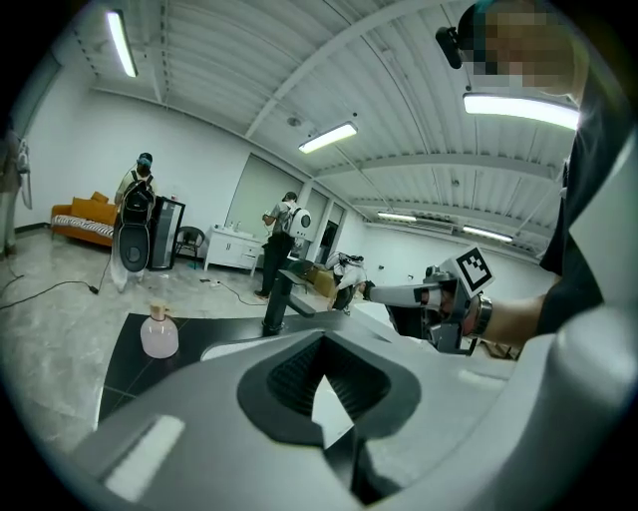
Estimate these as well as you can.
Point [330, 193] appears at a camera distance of 430.8 cm.
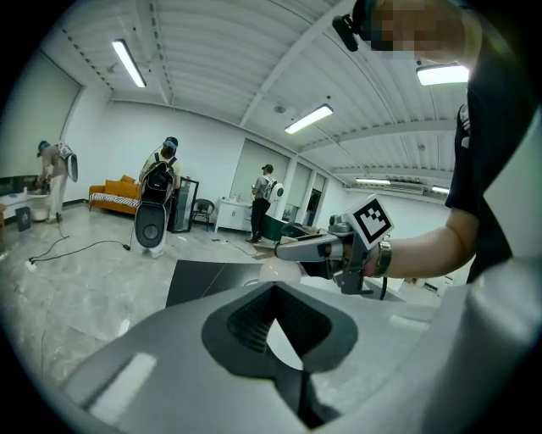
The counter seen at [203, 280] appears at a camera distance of 30.0 cm.
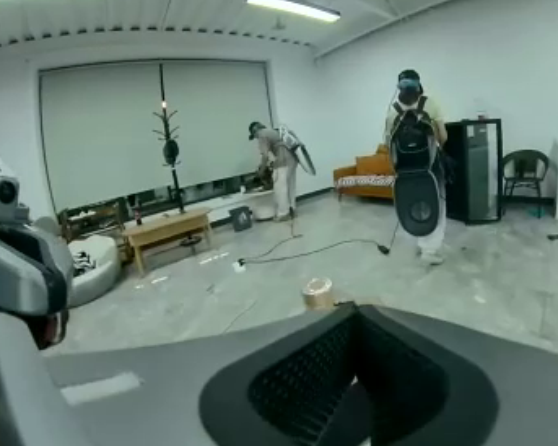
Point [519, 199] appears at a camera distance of 192.6 cm.
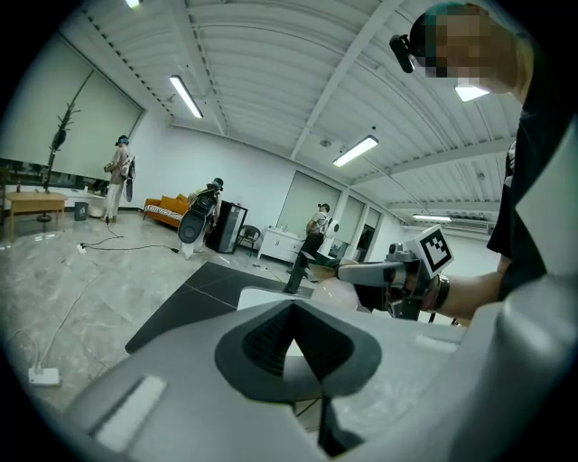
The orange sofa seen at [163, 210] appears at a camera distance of 250.4 cm.
